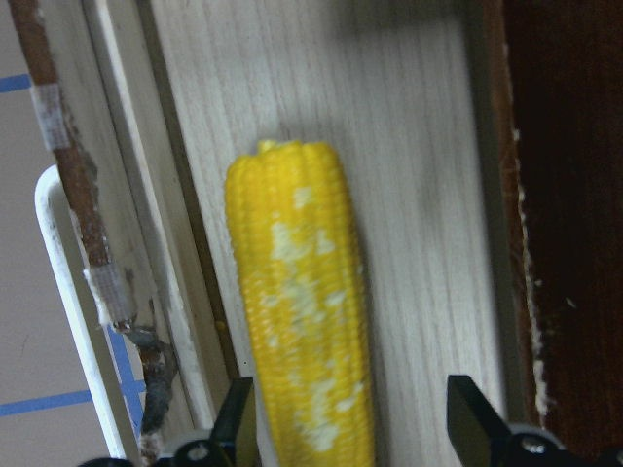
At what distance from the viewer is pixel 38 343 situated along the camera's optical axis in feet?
1.149

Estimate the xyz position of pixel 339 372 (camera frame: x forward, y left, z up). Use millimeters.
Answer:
(198, -11, -60)

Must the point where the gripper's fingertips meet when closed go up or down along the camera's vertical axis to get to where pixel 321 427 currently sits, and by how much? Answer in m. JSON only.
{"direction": "down", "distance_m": 0.028}

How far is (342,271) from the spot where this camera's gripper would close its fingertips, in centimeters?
5.3

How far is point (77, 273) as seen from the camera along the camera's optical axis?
197 millimetres

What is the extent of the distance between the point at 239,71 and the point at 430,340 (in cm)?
16.6

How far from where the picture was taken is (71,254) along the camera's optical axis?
19.5 centimetres

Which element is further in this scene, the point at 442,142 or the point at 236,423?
the point at 442,142

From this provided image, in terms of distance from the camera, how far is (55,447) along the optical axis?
1.196 feet

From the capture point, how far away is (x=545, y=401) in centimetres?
14.7

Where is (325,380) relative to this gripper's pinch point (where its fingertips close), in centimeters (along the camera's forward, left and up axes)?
(3.7, 0.7, -0.6)

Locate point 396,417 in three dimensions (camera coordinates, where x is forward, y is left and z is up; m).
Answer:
(0.247, -0.045, -0.100)

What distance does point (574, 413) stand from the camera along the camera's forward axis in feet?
0.485

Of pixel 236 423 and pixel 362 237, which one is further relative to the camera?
pixel 362 237

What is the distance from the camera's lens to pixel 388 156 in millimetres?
222

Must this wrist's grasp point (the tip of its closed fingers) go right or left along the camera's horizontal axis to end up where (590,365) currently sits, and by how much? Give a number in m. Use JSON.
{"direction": "right", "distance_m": 0.077}

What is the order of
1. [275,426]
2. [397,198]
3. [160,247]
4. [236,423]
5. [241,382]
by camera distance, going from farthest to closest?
[397,198], [275,426], [160,247], [241,382], [236,423]

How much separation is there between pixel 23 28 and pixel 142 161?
0.189ft

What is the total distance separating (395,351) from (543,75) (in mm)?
156

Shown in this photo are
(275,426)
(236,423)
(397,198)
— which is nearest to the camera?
(236,423)

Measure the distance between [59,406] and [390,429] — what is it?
0.270 meters

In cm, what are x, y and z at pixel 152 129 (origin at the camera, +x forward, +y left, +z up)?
(19.3, 6.9, 4.5)

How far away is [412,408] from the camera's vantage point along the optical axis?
246 mm

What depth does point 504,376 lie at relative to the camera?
9.50 inches

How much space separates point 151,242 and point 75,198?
38 mm

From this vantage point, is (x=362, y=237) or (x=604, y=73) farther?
(x=362, y=237)

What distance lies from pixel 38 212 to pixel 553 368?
0.204 m
